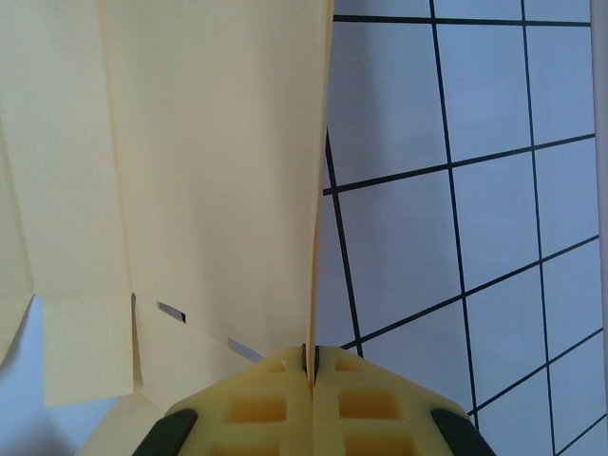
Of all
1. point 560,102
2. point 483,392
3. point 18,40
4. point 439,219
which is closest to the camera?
point 18,40

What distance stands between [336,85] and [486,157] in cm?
14.1

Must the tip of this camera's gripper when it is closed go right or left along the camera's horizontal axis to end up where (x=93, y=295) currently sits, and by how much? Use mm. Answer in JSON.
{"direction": "left", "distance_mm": 103}

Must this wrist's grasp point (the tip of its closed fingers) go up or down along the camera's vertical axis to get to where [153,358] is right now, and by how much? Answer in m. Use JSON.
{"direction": "down", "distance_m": 0.030}

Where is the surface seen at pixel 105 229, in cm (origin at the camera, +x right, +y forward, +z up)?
(-9.5, 18.0, 0.1)

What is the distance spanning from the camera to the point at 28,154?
0.161 m

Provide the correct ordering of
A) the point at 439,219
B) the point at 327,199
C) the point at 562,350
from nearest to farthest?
1. the point at 327,199
2. the point at 439,219
3. the point at 562,350

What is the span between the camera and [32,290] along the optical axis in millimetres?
168

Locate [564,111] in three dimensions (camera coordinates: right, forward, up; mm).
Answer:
(233, 331, 107)

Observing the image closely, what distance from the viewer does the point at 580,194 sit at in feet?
1.157

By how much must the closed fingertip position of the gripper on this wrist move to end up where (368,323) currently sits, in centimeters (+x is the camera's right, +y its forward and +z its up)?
(4.0, 15.4, -2.6)

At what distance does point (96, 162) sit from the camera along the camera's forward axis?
175mm

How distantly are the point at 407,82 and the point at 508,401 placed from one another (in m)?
0.281

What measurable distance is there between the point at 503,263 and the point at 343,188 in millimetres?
168

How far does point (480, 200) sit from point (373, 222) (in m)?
0.103

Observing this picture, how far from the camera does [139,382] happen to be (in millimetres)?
197

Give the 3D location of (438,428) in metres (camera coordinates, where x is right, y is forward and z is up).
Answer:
(0.021, 0.057, -0.030)

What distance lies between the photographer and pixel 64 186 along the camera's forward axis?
171 mm

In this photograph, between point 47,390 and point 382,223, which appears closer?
point 47,390

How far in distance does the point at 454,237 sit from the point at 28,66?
0.269 metres

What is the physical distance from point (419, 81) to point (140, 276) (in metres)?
0.213

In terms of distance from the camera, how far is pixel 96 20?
16.4 cm

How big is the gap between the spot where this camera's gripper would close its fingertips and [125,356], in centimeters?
13.3

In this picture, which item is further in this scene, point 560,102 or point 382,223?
point 560,102

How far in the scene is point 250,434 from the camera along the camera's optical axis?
0.057 meters

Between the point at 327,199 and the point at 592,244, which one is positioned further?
the point at 592,244

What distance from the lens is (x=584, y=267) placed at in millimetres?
364
